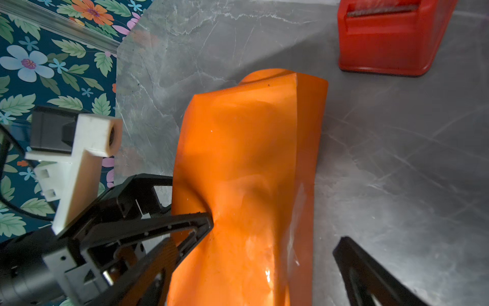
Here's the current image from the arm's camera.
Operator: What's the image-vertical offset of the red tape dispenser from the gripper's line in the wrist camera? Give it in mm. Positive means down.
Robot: -99
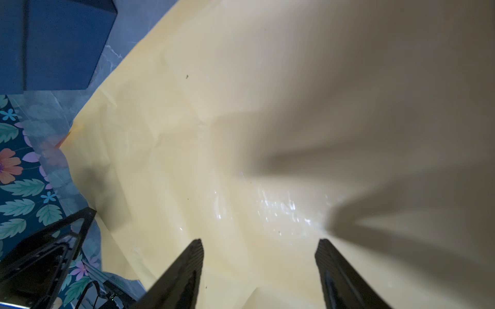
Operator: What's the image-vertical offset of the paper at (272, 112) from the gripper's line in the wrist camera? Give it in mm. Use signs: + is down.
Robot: -60
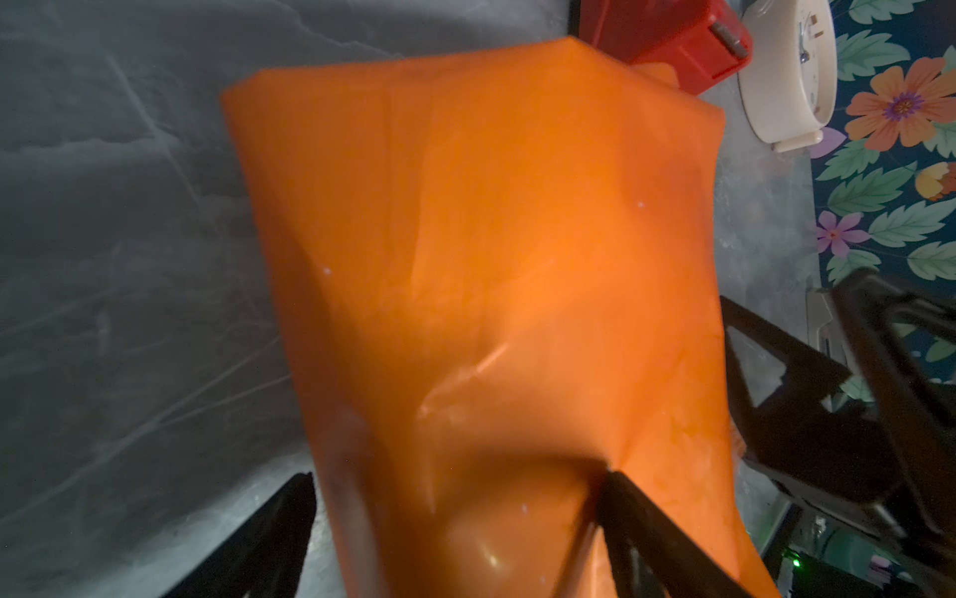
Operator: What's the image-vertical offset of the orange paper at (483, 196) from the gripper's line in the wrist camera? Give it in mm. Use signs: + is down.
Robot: -76
